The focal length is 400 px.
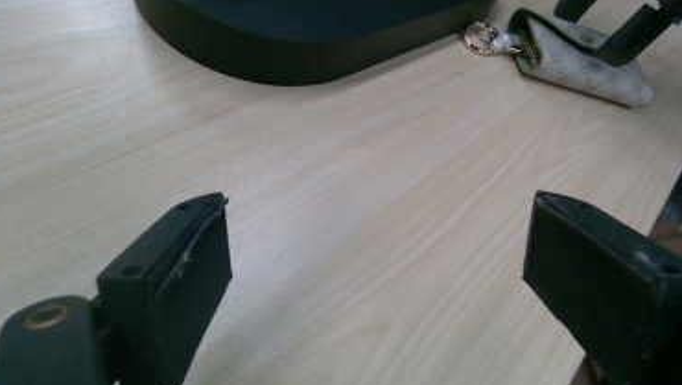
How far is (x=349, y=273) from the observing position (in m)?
0.17

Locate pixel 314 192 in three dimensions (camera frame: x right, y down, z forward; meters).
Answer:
(-0.012, 0.000, 0.183)

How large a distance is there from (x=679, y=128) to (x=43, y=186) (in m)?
0.42

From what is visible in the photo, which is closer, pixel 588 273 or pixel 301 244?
pixel 588 273

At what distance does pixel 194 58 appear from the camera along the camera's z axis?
0.20 m

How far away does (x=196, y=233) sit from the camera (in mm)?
80

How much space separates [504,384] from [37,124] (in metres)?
0.22

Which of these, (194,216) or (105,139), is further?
(105,139)

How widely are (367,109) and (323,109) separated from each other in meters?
0.03

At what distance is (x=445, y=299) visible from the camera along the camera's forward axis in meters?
0.17

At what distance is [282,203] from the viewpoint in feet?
0.57

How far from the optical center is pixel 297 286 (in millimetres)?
158

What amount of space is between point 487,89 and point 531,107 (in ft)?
0.11

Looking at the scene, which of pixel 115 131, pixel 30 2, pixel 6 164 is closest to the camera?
pixel 6 164

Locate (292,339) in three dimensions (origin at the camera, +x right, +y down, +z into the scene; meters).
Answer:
(-0.018, 0.054, 0.146)

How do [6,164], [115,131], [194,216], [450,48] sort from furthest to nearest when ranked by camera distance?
[450,48] > [115,131] > [6,164] > [194,216]

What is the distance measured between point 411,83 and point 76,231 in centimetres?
19.1

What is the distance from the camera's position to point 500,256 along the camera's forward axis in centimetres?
19.5

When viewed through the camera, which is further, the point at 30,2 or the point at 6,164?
the point at 30,2

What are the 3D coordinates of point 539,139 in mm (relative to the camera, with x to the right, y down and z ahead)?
(127, -34, 255)

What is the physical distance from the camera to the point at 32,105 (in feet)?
0.54

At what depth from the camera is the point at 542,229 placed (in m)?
0.09

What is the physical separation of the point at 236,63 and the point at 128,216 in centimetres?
9.1
